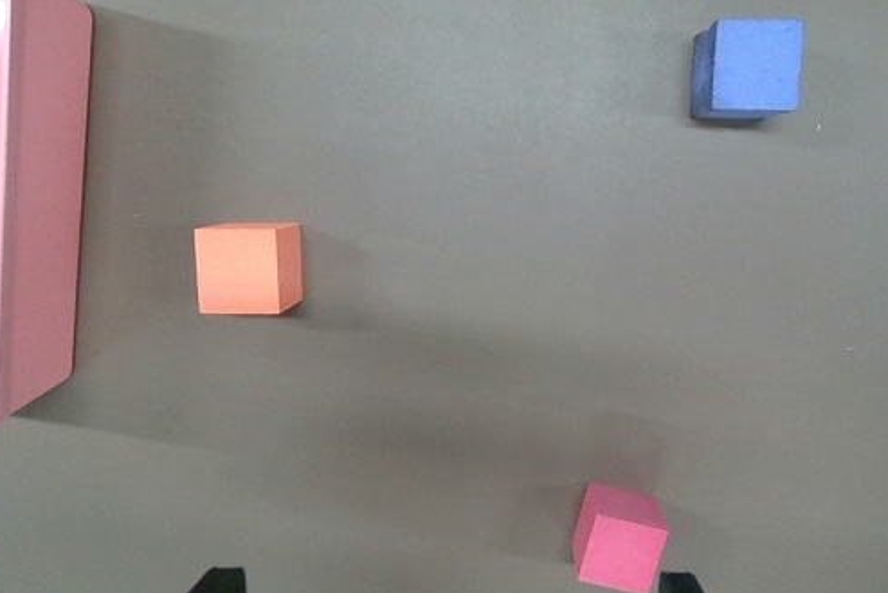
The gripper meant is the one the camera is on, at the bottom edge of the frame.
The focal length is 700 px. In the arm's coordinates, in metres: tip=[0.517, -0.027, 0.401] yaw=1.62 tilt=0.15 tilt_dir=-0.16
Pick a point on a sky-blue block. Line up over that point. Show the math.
Sky-blue block: at (748, 58)
Spot straight below the gripper: (501, 285)
Error right in the image ≈ 0.171 m
Error up in the image ≈ 0.161 m
Image right, in the arm's axes = (cos(yaw), sin(yaw)) = (cos(1.62), sin(1.62)) = (-0.049, 0.999)
Image up, in the arm's axes = (-sin(yaw), cos(yaw)) = (-0.999, -0.049)
Move = error right × image right + error up × image up = 0.171 × (-0.049, 0.999) + 0.161 × (-0.999, -0.049) = (-0.169, 0.163) m
Goal = tip + move = (0.517, -0.027) + (-0.169, 0.163) = (0.348, 0.136) m
Length of the move = √((-0.169)² + 0.163²) = 0.235 m
Lined up before the move (within 0.02 m)? 0.235 ≥ 0.02, so no
